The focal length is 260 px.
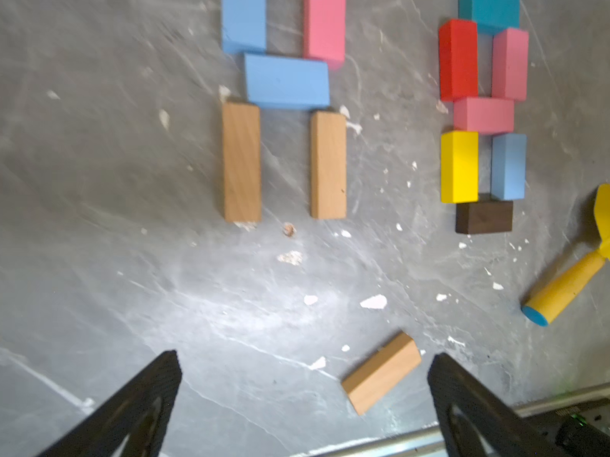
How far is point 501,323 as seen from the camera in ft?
0.973

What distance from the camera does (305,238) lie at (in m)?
0.213

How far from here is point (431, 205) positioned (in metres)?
0.249

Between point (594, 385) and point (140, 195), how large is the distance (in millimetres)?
588

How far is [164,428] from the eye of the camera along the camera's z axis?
92 mm

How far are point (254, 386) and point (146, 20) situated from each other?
0.843 feet

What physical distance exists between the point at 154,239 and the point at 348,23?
21.8cm

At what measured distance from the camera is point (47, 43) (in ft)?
0.478

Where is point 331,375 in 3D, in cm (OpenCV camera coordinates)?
(2.3, 12.1, 23.1)

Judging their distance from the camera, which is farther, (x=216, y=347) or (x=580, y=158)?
(x=580, y=158)

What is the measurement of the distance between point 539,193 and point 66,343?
1.488ft

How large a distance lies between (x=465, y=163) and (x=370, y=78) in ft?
0.374

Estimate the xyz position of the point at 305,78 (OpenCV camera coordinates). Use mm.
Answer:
(1, -103, 186)

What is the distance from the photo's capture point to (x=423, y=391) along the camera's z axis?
268mm

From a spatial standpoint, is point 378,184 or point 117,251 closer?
point 117,251

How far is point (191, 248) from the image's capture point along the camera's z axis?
18.4cm

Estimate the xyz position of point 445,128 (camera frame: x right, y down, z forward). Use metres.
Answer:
(0.134, -0.090, 0.247)

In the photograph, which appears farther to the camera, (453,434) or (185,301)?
(185,301)

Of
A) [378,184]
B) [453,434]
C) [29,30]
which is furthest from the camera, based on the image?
[378,184]

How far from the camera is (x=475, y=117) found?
0.783 feet

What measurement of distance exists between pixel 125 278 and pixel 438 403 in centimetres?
18.7

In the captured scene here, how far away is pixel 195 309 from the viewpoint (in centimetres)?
18.8

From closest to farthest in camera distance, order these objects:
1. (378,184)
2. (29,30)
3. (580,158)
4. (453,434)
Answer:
(453,434), (29,30), (378,184), (580,158)
